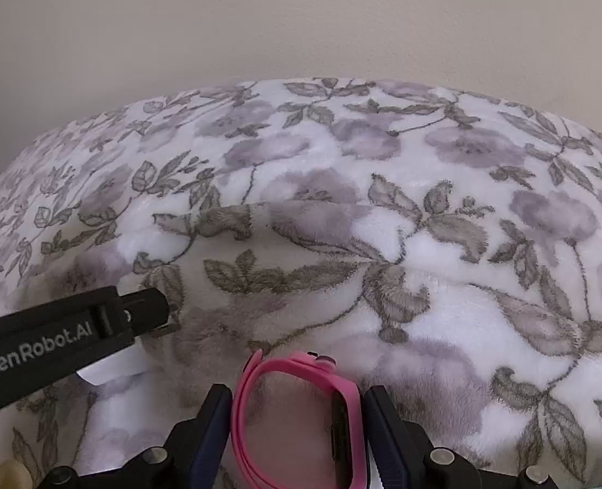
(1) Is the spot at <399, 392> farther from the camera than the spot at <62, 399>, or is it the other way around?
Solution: The spot at <62, 399>.
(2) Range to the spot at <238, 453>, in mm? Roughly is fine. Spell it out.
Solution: One hundred five millimetres.
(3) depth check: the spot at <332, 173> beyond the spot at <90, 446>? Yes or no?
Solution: Yes.
